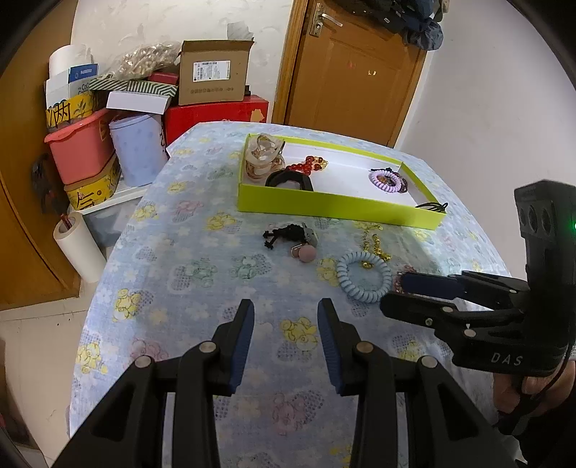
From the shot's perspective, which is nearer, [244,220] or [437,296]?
[437,296]

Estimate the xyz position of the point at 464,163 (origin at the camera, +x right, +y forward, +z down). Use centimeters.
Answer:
(105.0, 90.8, -49.0)

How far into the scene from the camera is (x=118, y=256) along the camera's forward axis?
162 mm

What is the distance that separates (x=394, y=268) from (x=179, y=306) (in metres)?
0.201

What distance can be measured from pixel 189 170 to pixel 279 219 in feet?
0.497

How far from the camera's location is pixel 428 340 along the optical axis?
0.155 metres

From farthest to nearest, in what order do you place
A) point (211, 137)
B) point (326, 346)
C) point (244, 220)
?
point (211, 137) → point (244, 220) → point (326, 346)

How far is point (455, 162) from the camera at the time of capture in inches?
37.97

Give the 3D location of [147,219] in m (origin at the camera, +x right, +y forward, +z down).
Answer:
(-0.144, 0.199, -0.030)

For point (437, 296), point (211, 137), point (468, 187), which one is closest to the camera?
point (437, 296)

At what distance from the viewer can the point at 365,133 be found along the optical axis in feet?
3.793

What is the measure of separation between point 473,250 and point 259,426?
376mm

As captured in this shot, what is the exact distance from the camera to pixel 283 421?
0.105m

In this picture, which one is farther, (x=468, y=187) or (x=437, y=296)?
(x=468, y=187)

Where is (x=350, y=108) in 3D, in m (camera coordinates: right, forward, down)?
(0.357, 0.991, -0.749)

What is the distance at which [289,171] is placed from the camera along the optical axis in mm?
263

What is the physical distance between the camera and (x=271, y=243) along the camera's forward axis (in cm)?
19.6

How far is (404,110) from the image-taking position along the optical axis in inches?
43.10

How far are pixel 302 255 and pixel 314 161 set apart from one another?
0.188 m

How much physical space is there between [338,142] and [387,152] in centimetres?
13.8

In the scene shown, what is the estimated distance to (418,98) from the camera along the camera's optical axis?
40.94 inches

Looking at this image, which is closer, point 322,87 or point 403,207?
point 403,207

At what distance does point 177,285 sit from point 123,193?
70.0 centimetres
